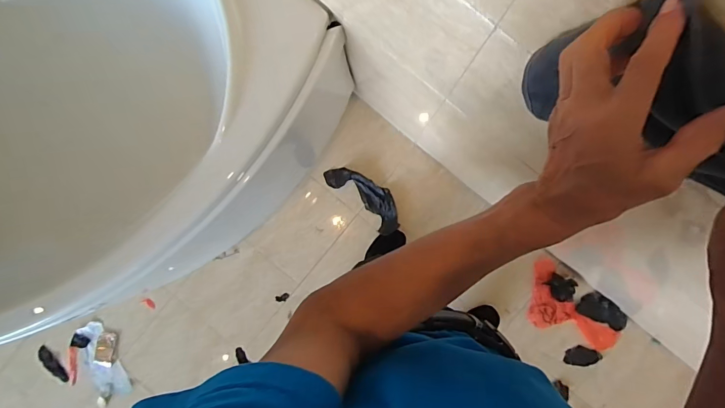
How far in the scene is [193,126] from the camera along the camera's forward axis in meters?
2.025

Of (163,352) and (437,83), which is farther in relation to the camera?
(163,352)

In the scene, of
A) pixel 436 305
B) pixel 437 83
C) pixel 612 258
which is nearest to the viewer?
pixel 436 305

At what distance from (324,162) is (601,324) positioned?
39.17 inches

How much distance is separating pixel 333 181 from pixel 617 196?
1.041 metres

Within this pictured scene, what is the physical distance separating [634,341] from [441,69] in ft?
3.635

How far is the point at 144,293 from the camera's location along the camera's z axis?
1.174m

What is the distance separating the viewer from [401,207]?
1237 mm

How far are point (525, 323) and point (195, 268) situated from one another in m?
1.030

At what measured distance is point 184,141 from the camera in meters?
2.027

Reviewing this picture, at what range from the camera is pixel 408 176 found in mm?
1261

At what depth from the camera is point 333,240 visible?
1274 millimetres

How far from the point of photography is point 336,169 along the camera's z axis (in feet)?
4.165

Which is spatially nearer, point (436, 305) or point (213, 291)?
point (436, 305)

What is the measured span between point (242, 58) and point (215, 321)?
0.815 m

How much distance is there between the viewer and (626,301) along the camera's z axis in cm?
121.9

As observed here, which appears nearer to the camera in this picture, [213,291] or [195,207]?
[195,207]

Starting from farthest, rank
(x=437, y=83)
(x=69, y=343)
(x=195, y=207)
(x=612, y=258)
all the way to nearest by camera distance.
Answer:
1. (x=612, y=258)
2. (x=69, y=343)
3. (x=195, y=207)
4. (x=437, y=83)

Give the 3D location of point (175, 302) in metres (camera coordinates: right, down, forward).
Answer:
(-0.574, 0.302, 1.221)

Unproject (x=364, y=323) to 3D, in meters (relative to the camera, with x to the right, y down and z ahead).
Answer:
(0.002, 0.092, 0.305)

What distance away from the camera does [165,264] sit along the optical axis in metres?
1.130

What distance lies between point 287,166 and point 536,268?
0.839m

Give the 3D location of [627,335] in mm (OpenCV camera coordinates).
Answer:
(806, 400, 1209)
